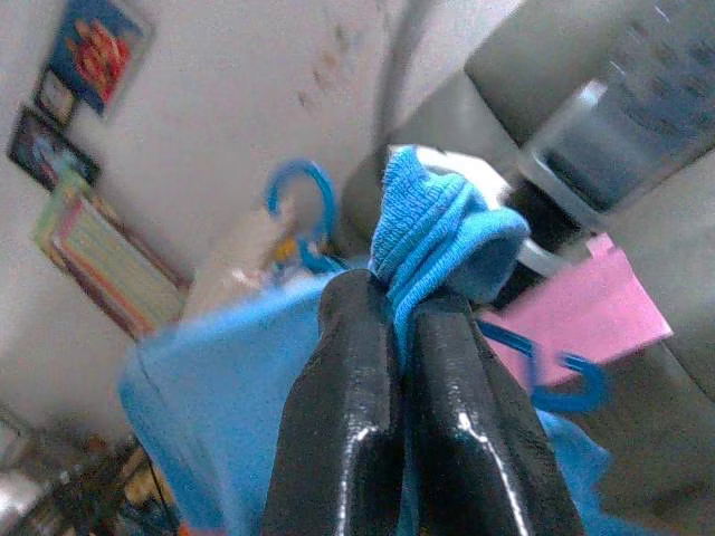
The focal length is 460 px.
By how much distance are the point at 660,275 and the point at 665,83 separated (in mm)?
708

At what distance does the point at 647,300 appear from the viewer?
29.63 inches

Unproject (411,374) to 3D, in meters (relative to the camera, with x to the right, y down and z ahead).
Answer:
(0.008, 0.017, 0.070)

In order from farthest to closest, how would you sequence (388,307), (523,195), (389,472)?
(523,195)
(388,307)
(389,472)

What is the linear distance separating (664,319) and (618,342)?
75mm

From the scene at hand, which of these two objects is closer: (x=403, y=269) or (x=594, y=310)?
(x=403, y=269)

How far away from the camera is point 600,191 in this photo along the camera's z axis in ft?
0.77

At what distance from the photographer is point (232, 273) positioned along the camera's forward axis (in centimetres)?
114.2

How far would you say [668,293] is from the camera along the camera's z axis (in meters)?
0.74

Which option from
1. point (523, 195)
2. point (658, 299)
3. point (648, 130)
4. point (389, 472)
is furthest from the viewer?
point (658, 299)

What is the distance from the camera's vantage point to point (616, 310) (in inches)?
30.98

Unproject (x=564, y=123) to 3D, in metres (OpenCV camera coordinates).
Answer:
(0.108, -0.076, 0.238)

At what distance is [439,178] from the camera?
90 millimetres

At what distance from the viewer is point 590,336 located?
2.585 ft

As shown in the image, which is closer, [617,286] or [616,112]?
[616,112]

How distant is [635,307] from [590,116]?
2.142 ft

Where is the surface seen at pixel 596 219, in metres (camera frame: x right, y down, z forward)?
(0.127, -0.026, 0.242)

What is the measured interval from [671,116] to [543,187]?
0.215 ft

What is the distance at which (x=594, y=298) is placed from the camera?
85.3 centimetres

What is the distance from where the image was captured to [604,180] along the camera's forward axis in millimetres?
231

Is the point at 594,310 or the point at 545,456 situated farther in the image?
the point at 594,310

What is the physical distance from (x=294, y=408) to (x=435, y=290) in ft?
0.11
